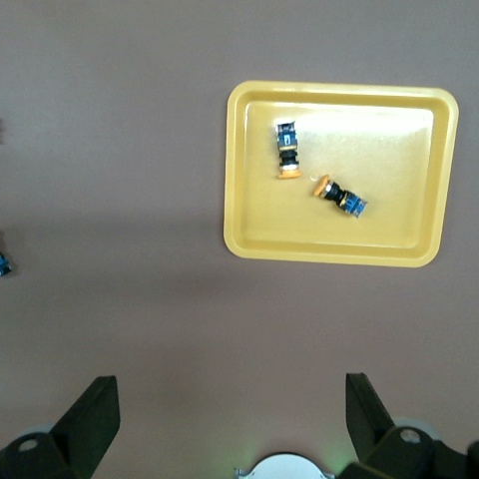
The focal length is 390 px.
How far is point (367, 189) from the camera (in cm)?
60.5
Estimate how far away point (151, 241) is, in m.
0.64
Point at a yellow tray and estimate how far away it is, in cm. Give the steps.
Location: (382, 140)
Opposite edges: (226, 169), (448, 178)
Size in pixels = sqrt((448 - 226)**2 + (178 - 169)**2) = 222 px
Physical size ~ 33.3 cm
Distance = focal length * physical size / size in pixels = 390 * 33.3 / 222 = 58.5 cm
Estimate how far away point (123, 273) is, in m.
0.65
